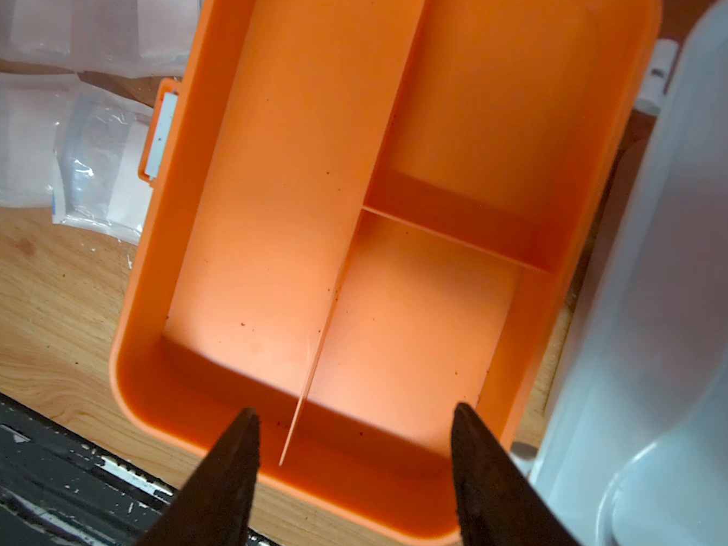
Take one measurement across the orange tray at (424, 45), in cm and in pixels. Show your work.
Physical size: about 16.2 cm
Edge pixels: (171, 130), (576, 259)
Size in the image = sqrt((576 - 171)^2 + (259 - 130)^2) = 425 px
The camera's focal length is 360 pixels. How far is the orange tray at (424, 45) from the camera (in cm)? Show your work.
Depth = focal length * physical size / size in the image = 360 * 16.2 / 425 = 13.7 cm
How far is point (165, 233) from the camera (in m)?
0.155
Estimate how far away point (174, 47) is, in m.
0.273
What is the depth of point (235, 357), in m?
0.167
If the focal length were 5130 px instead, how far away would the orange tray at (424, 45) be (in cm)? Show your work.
Depth = focal length * physical size / size in the image = 5130 * 16.2 / 425 = 195.5 cm
